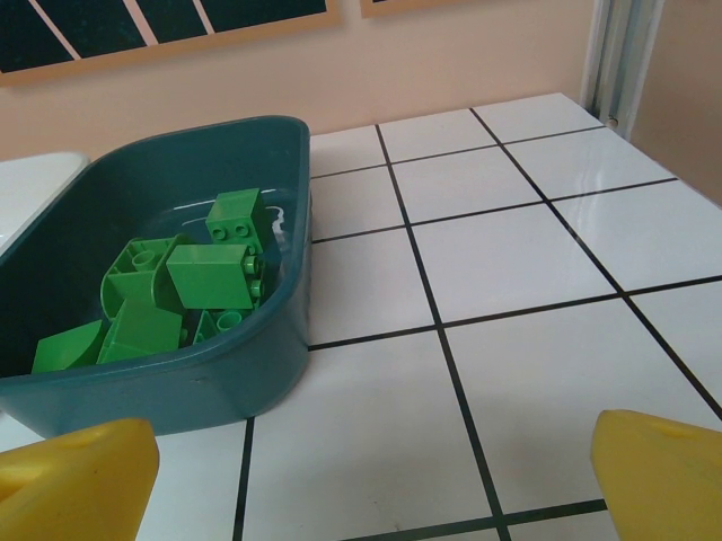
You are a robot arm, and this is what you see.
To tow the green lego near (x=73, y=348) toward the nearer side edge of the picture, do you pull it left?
Yes.
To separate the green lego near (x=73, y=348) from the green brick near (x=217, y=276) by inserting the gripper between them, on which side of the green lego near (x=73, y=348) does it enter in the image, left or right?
Right.
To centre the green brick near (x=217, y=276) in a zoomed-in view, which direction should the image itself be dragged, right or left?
Right.
